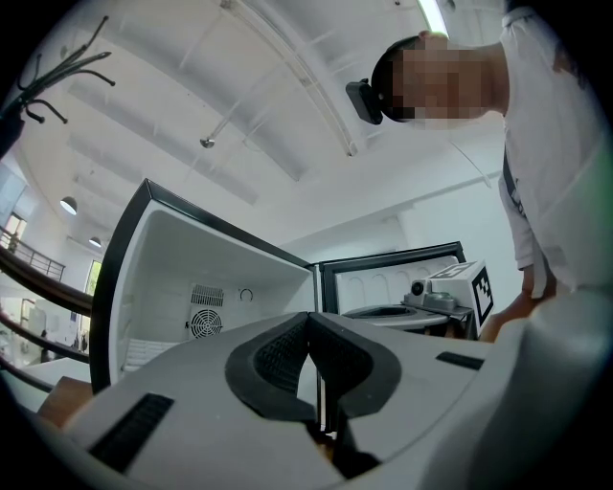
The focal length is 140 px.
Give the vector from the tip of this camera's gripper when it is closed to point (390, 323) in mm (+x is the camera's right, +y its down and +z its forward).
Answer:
(62, 15, -6)

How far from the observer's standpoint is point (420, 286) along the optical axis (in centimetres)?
15.0

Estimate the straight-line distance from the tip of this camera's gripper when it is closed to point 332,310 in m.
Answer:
0.28

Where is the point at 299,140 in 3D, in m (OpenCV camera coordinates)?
(-0.150, -1.939, 2.369)

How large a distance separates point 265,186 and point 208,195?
1668 mm

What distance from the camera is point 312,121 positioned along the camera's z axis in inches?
80.06

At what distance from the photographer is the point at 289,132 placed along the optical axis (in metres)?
2.24

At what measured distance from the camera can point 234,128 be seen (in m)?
2.08

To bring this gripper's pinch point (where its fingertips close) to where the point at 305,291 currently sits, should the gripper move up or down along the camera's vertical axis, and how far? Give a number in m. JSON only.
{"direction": "down", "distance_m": 0.085}

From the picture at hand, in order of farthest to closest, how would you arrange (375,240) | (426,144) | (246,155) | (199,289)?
(375,240) > (246,155) > (426,144) > (199,289)

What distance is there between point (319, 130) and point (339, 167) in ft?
2.57

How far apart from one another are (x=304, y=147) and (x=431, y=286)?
3.06 m

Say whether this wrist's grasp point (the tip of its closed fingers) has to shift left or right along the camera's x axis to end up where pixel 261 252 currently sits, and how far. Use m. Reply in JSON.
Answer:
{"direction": "left", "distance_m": 0.097}

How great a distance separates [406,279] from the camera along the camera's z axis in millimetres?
336

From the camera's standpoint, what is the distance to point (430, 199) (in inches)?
63.08

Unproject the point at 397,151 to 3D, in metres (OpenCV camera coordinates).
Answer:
(1.493, -1.538, 1.950)

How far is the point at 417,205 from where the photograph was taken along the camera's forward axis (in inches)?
66.85

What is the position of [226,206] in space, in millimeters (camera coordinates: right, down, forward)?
(-2342, -1087, 3815)

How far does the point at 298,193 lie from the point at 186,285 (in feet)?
9.71

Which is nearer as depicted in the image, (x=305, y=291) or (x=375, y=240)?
(x=305, y=291)

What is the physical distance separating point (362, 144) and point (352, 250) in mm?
2194

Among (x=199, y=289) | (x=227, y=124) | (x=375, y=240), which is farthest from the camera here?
(x=375, y=240)

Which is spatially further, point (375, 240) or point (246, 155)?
point (375, 240)

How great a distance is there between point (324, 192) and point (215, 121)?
95.68 inches

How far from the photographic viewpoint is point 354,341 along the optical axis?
0.06 meters

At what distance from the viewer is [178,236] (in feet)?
0.60

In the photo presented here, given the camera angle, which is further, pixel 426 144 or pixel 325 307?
pixel 426 144
